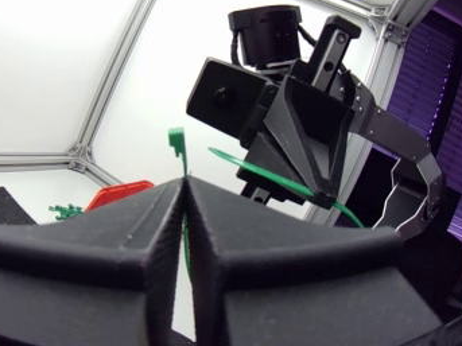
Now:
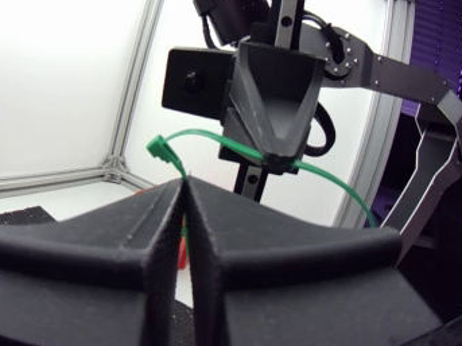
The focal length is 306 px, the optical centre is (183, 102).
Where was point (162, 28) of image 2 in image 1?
[149, 24]
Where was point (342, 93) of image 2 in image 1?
hidden
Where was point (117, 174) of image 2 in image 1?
[82, 163]
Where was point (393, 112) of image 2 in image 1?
[364, 149]
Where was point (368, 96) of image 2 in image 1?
hidden
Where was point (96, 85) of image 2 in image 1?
[75, 72]
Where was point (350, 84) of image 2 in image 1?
moved
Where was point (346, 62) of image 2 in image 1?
moved
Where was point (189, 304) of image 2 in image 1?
hidden
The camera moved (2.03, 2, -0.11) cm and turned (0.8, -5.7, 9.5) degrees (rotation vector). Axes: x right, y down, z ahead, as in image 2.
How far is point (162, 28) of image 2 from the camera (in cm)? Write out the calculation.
In image 1: (149, 24)
Lens distortion: small
Without the rotation = (149, 24) rotated by (-0.8, 5.7, -9.5) degrees = (168, 33)
Parallax in x = 168 - 162 = 6 px, too small to triangulate
Depth: about 96.3 cm
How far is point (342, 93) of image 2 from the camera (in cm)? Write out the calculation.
In image 1: hidden, so can't triangulate
Depth: about 70.0 cm
